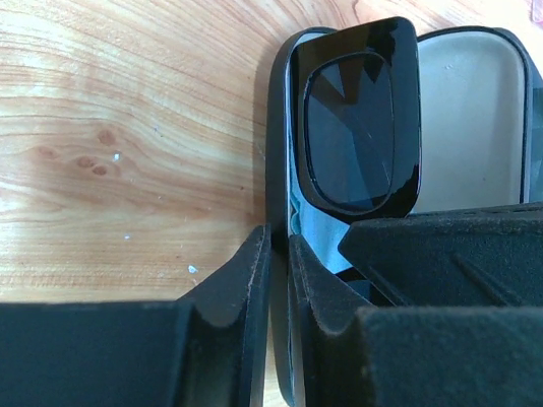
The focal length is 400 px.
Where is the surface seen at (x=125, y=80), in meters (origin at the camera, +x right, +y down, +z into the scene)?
(-0.050, -0.042, 0.136)

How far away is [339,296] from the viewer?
0.086m

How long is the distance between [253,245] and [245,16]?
0.093 m

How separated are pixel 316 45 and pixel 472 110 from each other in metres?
0.071

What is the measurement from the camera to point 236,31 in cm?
15.5

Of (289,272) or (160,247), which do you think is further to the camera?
(160,247)

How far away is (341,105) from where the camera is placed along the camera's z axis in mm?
137

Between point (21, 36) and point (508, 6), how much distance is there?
0.280m

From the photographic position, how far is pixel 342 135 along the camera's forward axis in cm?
13.8

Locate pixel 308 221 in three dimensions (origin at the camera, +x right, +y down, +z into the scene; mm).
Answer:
(15, 7, 157)

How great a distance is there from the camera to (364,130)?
13.2 cm

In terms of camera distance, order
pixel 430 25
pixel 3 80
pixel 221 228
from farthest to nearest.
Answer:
pixel 430 25, pixel 221 228, pixel 3 80

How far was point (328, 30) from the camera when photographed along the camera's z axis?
15.8 cm

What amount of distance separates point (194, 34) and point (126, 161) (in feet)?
0.177

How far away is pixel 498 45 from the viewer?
0.150 metres

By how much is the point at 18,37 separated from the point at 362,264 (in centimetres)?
12.6

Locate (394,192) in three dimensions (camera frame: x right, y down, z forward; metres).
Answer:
(0.040, -0.004, 0.127)

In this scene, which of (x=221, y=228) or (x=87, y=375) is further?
(x=221, y=228)

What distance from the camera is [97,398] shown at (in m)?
0.031

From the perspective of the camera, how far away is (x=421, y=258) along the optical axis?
11.1 centimetres

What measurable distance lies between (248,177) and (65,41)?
3.16 inches

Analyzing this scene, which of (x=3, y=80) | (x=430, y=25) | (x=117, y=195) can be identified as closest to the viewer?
(x=3, y=80)
